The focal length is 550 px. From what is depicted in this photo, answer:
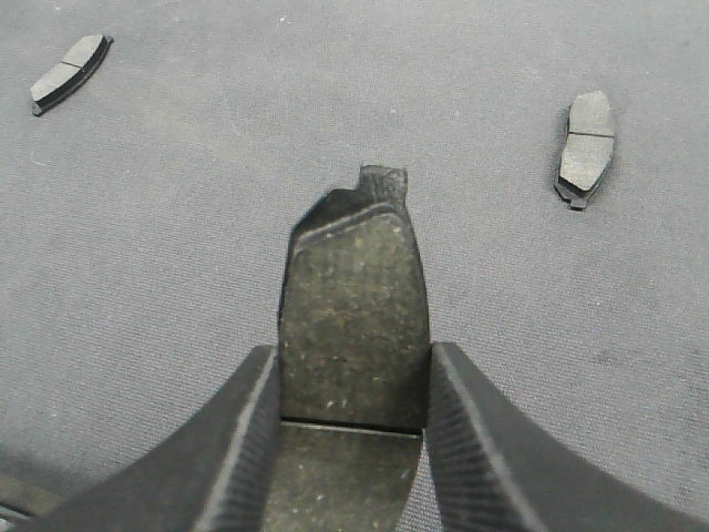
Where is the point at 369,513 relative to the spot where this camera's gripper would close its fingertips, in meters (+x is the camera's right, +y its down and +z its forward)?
(0.004, 0.029, 0.002)

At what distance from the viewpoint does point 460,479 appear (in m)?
0.096

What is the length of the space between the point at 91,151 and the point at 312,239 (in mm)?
455

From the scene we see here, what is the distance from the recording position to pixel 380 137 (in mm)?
462

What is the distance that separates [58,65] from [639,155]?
539mm

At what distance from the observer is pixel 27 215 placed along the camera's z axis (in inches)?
18.62

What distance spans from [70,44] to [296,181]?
0.331 metres

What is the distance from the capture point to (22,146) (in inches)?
20.37

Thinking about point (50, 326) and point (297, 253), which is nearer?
point (297, 253)

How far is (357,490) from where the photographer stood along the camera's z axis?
0.398ft

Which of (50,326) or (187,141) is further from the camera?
(187,141)

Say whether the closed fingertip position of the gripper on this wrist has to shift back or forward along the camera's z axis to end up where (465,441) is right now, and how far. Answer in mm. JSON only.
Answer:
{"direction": "back", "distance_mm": 27}

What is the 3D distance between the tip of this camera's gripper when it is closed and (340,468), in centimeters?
1.8

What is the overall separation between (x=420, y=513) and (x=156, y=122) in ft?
1.302

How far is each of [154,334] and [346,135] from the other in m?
0.221

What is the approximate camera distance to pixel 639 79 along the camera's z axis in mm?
457

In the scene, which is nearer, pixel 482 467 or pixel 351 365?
pixel 482 467

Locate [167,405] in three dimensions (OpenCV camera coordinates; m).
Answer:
(-0.123, 0.104, 0.368)

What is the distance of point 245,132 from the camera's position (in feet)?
1.597

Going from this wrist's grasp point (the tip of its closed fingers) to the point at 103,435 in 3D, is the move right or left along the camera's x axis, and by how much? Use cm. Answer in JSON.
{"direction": "left", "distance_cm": 16.3}

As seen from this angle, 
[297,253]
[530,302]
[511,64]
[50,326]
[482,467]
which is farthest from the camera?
[511,64]

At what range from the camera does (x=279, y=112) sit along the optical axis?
19.45 inches

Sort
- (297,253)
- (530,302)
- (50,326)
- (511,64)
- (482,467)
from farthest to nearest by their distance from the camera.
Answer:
(511,64) > (50,326) > (530,302) > (297,253) > (482,467)

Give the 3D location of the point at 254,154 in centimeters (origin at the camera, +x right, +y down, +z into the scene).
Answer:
(-8.4, -8.2, 47.2)

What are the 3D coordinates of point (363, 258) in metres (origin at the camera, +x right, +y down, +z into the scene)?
(0.002, 0.002, 0.117)

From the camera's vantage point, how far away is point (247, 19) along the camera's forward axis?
57.1 cm

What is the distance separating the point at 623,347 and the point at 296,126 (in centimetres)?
30.8
